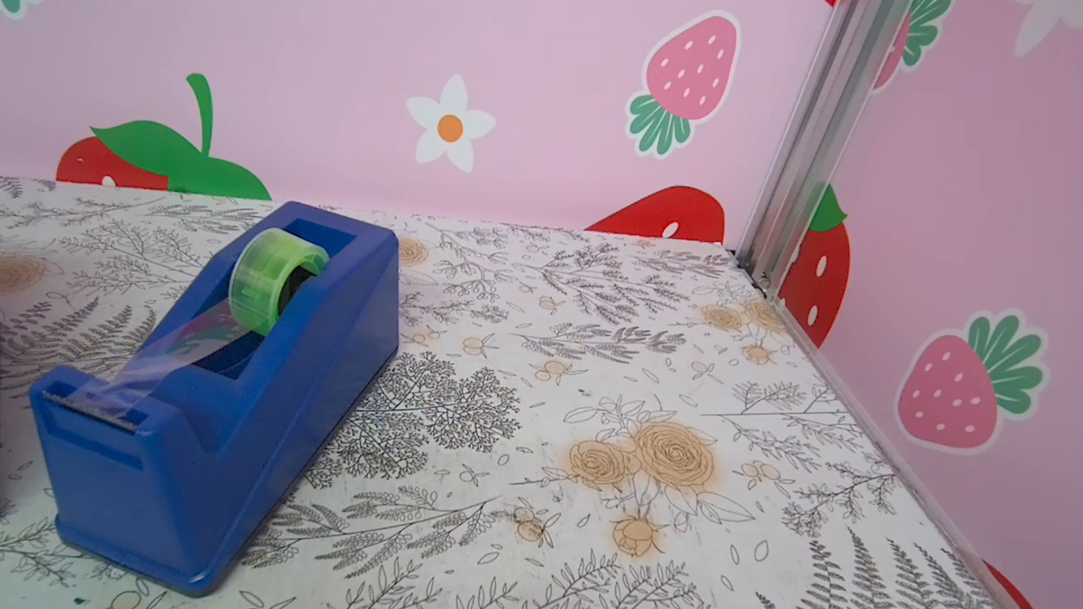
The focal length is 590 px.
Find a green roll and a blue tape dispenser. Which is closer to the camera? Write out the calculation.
Green roll: pixel (280, 258), depth ≈ 22.1 cm
Blue tape dispenser: pixel (176, 447), depth ≈ 17.2 cm
Depths: 17.2 < 22.1
Closer: blue tape dispenser
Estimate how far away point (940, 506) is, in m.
0.34
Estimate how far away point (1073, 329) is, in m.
0.28
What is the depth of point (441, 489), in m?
0.25
